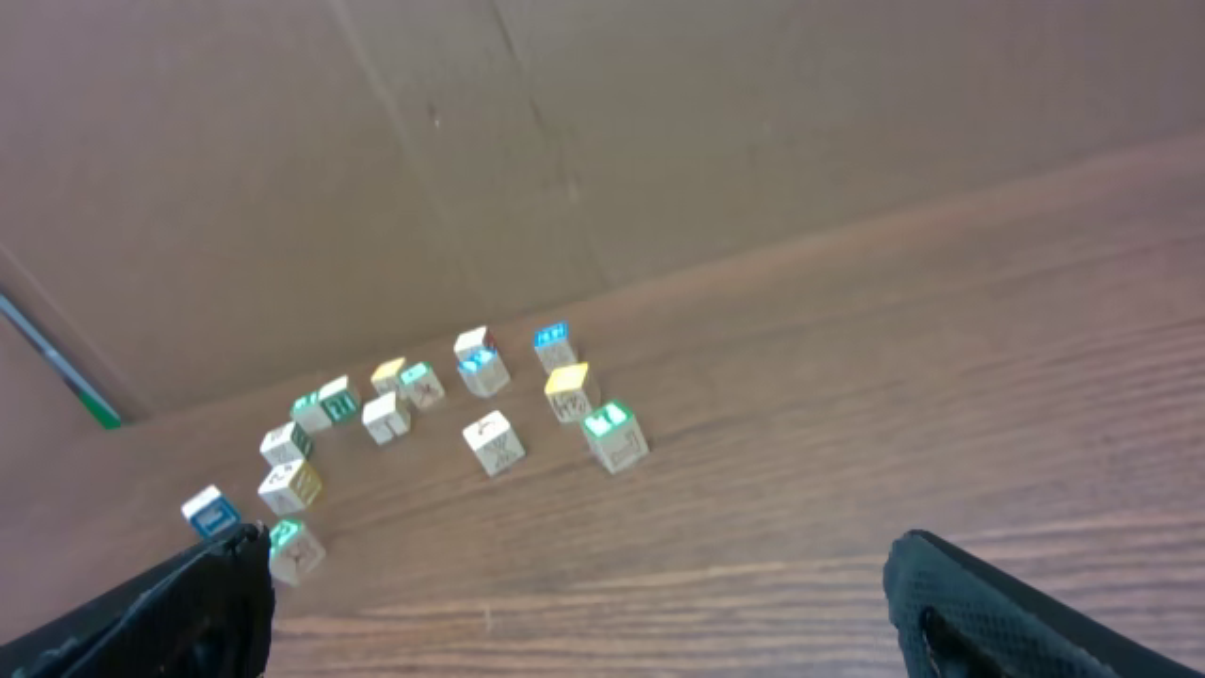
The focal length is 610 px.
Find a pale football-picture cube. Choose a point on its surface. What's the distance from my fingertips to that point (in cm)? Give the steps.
Where the fingertips would meet: at (595, 561), depth ≈ 9.5 cm
Pale football-picture cube: at (290, 488), depth ≈ 48.6 cm
Forward = object depth - fingertip depth = 48.6 - 9.5 = 39.1 cm
Right of the fingertips ≈ -24.5 cm
Down from the fingertips ≈ 8.7 cm
Distance = √(forward² + right² + down²) = √(39.1² + (-24.5)² + 8.7²) = 47.0 cm
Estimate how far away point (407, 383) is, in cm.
56.0
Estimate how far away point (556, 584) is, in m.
0.333
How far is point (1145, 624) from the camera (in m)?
0.216
